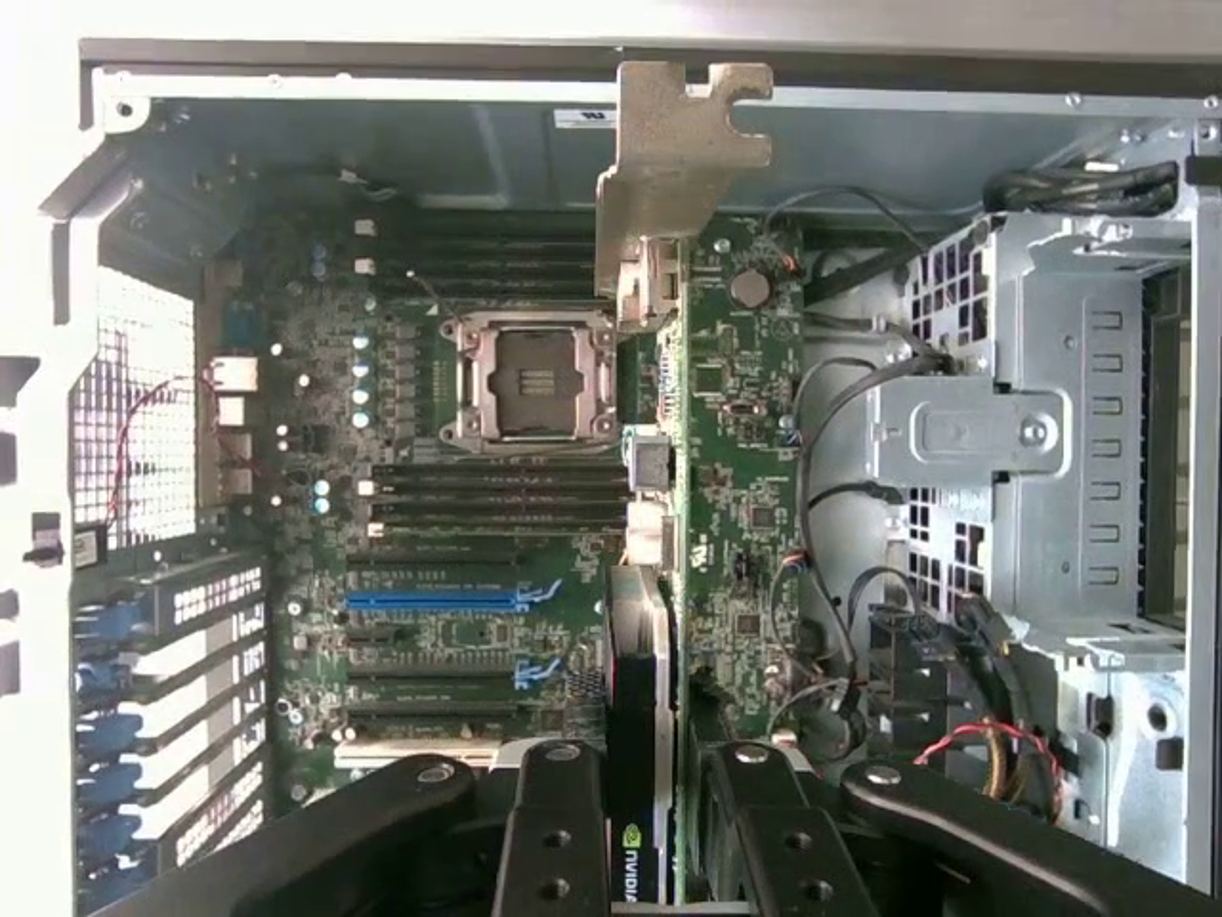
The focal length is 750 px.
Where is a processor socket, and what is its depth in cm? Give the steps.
Location: (537, 371)
Edges: (457, 381), (613, 381)
Size in pixels = 613 - 457 = 156 px
Real size ≈ 8.3 cm
Depth = focal length × real size / size in pixels = 750 × 8.3 / 156 = 39.9 cm
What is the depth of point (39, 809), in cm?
25.1
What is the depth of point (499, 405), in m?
0.40
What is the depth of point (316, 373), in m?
0.40
